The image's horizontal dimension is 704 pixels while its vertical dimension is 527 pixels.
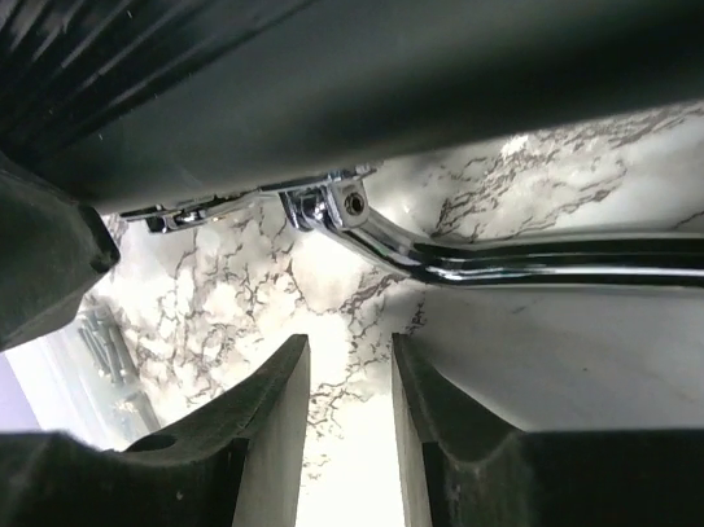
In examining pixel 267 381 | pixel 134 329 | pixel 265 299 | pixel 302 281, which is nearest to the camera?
pixel 267 381

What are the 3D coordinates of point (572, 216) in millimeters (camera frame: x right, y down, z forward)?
(44, -9, 100)

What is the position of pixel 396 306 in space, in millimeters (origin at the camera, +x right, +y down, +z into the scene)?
(13, 12, 147)

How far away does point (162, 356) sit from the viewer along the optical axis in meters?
0.31

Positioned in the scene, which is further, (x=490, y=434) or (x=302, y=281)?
(x=302, y=281)

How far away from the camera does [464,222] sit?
11.9 cm

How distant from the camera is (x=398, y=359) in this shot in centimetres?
11.9

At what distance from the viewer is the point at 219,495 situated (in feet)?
0.19

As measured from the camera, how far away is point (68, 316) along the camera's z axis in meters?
0.15

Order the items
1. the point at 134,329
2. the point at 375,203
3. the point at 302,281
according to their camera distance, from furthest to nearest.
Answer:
the point at 134,329 → the point at 302,281 → the point at 375,203

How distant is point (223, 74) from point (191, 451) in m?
0.05

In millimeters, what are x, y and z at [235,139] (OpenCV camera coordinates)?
(-14, -15, 63)

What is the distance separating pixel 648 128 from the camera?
0.09 metres

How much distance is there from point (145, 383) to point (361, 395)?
236 mm

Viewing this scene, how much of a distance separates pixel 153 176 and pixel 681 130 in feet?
0.28

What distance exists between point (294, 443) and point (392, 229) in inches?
2.06

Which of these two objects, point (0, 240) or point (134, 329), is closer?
point (0, 240)

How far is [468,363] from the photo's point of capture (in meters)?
0.13

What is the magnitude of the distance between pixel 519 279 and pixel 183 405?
10.46 inches

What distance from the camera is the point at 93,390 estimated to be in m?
0.34

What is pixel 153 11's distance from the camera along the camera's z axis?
64mm

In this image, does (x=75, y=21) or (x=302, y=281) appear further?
(x=302, y=281)
